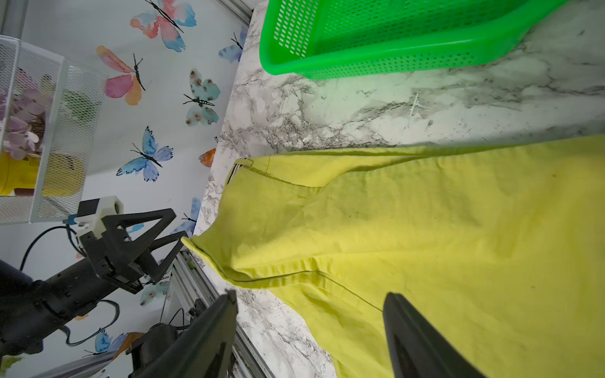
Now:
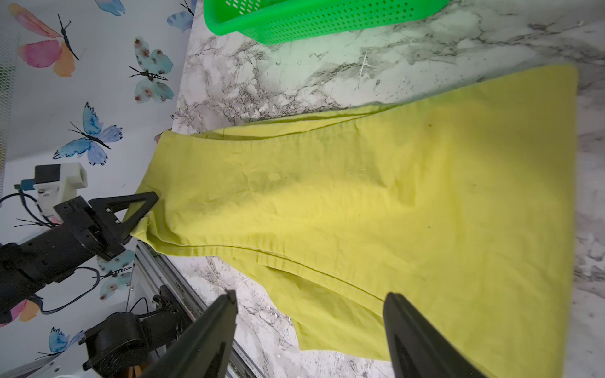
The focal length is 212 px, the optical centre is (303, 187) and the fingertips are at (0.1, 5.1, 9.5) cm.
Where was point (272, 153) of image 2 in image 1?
[332, 188]
